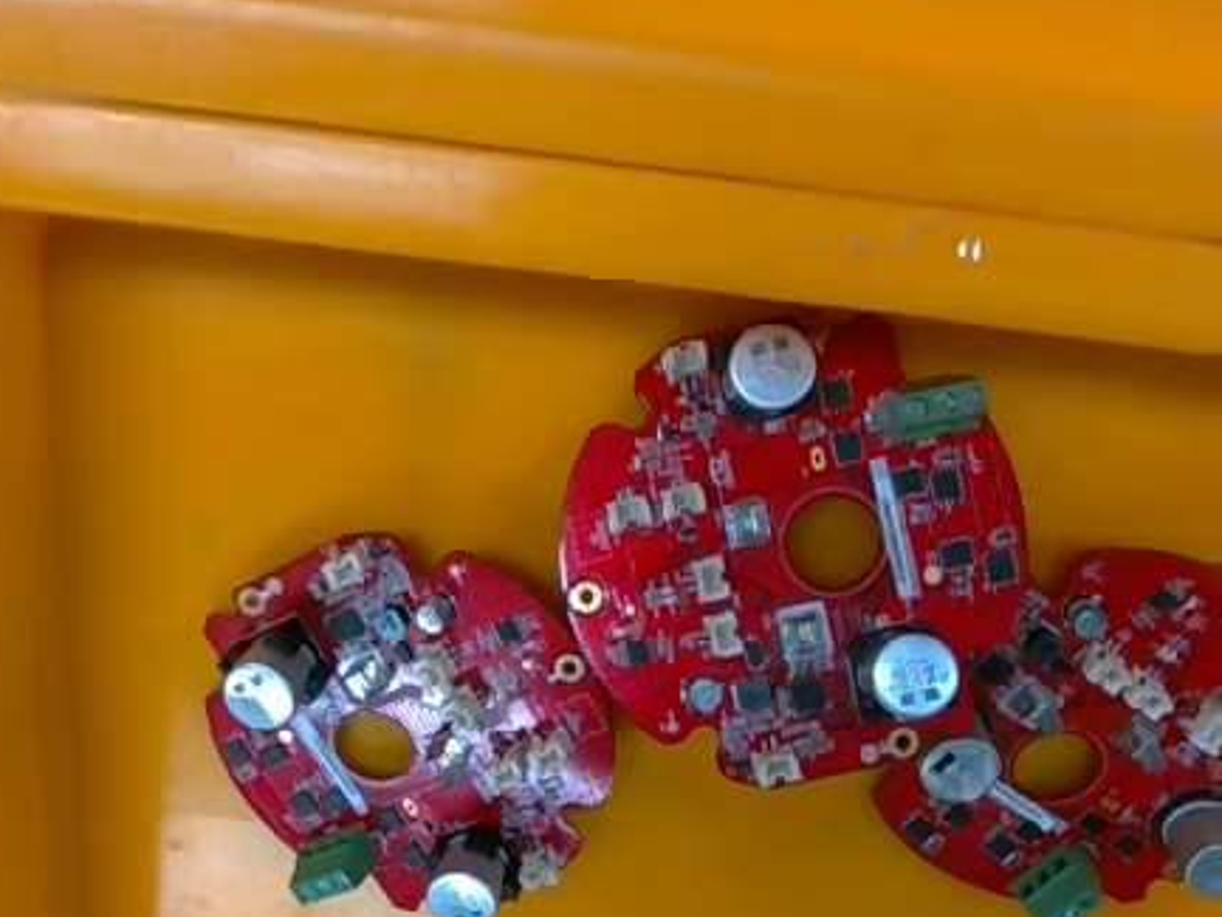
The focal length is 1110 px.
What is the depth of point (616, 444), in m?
0.222
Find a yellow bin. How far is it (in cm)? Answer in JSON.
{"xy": [193, 173], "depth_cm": 15.2}
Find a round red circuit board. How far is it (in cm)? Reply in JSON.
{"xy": [1138, 661], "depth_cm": 22.9}
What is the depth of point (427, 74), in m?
0.146
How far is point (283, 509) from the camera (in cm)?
23.7
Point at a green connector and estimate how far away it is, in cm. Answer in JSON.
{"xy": [1054, 895], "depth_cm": 25.0}
